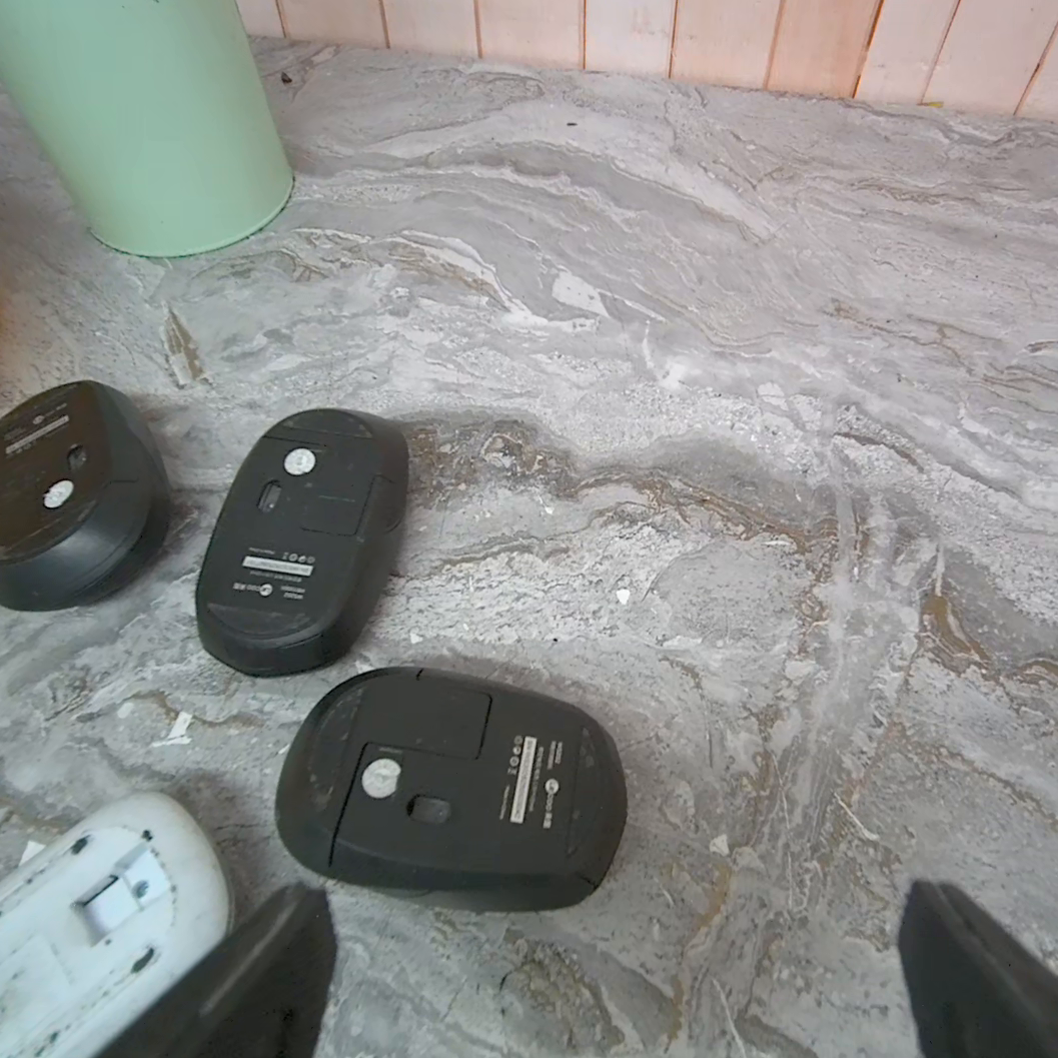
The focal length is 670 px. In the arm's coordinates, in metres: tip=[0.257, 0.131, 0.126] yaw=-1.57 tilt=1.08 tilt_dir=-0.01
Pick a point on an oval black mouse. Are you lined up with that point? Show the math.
Oval black mouse: pixel (451, 786)
Where the gripper would land, going straight down: (616, 980)
Offset right in the image ≈ -0.047 m
Offset up in the image ≈ 0.041 m
Image right, in the arm's axes = (cos(yaw), sin(yaw)) = (cos(-1.57), sin(-1.57)) = (0.001, -1.000)
Image up, in the arm's axes = (-sin(yaw), cos(yaw)) = (1.000, 0.001)
Move = offset right × image right + offset up × image up = -0.047 × (0.001, -1.000) + 0.041 × (1.000, 0.001) = (0.041, 0.047) m
New position = tip + move = (0.257, 0.131) + (0.041, 0.047) = (0.298, 0.178) m
Distance to move = √(0.041² + 0.047²) = 0.062 m
Lined up (within 0.02 m)? 0.062 ≥ 0.02, so no
